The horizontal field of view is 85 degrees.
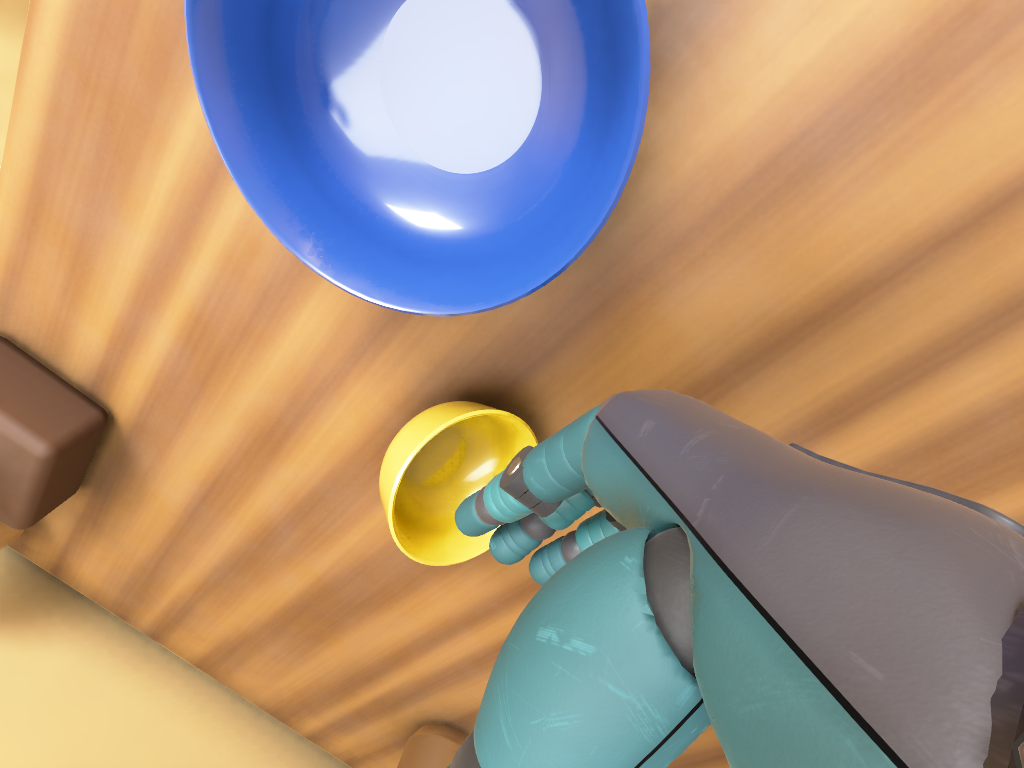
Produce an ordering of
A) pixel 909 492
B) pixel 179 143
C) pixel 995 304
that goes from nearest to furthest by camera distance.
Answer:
pixel 909 492 < pixel 995 304 < pixel 179 143

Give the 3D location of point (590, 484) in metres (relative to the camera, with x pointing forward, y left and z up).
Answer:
(0.116, -0.016, -0.021)

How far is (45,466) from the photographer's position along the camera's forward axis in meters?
0.305

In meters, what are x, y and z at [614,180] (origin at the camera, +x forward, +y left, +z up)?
(0.151, -0.028, 0.055)

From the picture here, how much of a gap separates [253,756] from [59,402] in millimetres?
358

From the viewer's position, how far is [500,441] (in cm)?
27.2

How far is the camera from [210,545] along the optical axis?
0.382 metres

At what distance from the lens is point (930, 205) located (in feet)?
0.594

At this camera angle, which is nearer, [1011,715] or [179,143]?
[1011,715]

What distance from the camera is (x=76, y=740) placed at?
41.9cm

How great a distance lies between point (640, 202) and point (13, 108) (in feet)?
0.905

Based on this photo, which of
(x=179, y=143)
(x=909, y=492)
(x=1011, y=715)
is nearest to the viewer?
(x=1011, y=715)

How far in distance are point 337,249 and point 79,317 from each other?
0.205 metres

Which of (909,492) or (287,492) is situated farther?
(287,492)

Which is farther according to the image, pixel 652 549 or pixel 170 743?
pixel 170 743

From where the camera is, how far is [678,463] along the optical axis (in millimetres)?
91

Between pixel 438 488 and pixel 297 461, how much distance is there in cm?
9.7

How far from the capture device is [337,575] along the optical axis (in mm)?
365

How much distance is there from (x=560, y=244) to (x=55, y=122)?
9.31 inches

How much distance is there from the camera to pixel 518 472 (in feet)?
0.525

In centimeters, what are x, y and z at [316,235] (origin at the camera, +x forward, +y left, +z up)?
(18.9, 6.7, 5.1)

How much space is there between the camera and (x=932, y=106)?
16.8 centimetres

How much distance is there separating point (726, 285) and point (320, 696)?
1.490ft
